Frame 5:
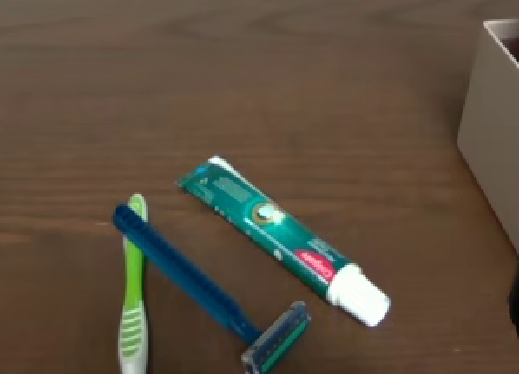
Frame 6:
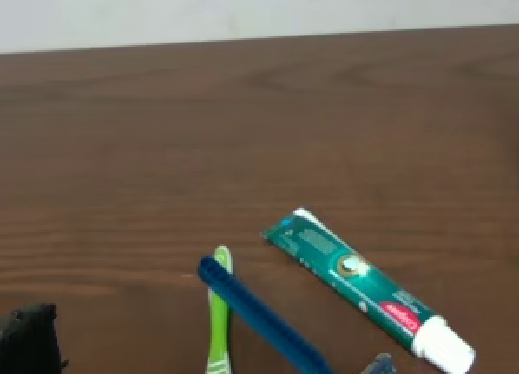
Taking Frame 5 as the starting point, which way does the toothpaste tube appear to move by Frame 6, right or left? Right.
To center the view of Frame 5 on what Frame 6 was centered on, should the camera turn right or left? Left.
